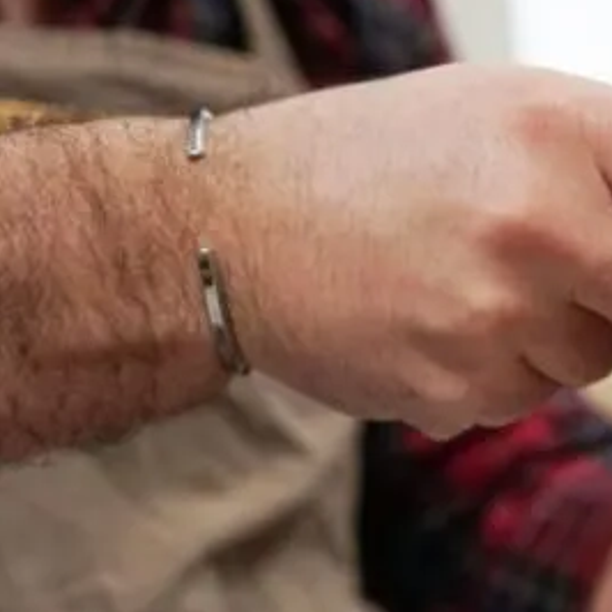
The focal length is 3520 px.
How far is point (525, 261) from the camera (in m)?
0.821
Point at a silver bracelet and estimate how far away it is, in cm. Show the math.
Location: (215, 270)
Opposite edges: (194, 111), (231, 373)
Apparent span = √((231 - 194)² + (373 - 111)²) = 265 px
Actual span ≈ 6.4 cm
Depth = focal length · actual span / apparent span = 3520 · 6.4 / 265 = 85.0 cm
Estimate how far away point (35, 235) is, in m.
0.847
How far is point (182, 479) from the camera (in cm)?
106.0
